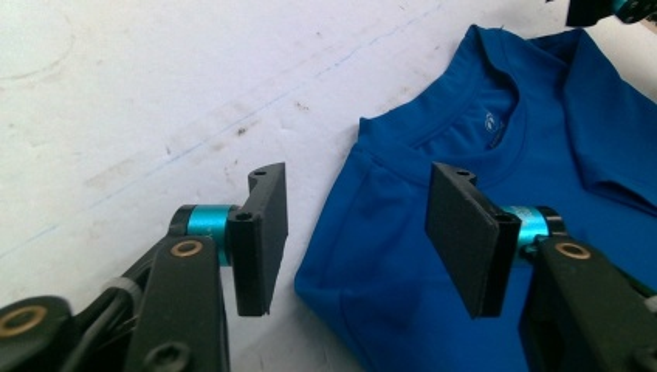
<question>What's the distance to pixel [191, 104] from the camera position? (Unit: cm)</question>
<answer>~14.2 cm</answer>
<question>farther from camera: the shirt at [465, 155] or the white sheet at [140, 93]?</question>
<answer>the shirt</answer>
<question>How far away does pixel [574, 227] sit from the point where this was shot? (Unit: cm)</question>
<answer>~16.7 cm</answer>
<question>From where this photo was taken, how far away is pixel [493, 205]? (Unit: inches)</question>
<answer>~3.2 in</answer>
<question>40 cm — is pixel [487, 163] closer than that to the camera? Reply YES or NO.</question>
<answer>YES</answer>
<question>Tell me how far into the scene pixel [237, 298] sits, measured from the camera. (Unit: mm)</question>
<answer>~77 mm</answer>
